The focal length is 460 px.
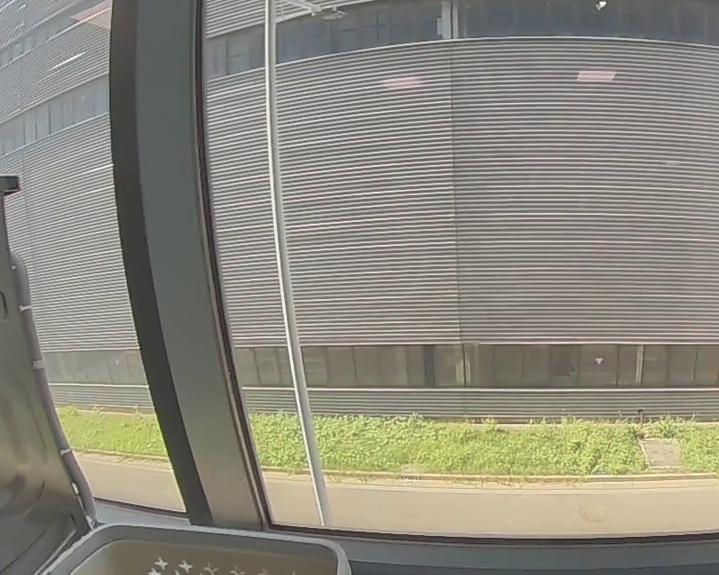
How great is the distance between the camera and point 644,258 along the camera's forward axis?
45.2 centimetres

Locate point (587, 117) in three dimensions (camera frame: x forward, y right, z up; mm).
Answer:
(455, 235, 194)

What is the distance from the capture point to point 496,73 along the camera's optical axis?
0.480 metres

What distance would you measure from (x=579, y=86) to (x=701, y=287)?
0.879 feet

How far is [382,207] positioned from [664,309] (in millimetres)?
344

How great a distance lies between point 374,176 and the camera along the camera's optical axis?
1.739ft

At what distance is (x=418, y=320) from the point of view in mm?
541

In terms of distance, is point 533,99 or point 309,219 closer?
point 533,99

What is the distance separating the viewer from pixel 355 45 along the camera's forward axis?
0.533 metres

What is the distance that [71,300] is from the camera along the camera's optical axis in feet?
2.383

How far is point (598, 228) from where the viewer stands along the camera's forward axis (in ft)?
1.535

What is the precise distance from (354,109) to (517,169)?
0.195 meters

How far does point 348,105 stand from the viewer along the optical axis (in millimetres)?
533

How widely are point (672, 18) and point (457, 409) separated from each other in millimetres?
545

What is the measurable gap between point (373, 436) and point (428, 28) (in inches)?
19.91

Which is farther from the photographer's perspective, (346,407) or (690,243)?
(346,407)

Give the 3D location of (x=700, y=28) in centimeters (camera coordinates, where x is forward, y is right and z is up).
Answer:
(41.1, 36.3, 32.2)

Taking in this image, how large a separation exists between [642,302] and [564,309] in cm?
9.2

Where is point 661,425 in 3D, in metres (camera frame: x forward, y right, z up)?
(0.476, 0.372, -0.167)

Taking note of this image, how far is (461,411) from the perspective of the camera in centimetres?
56.0
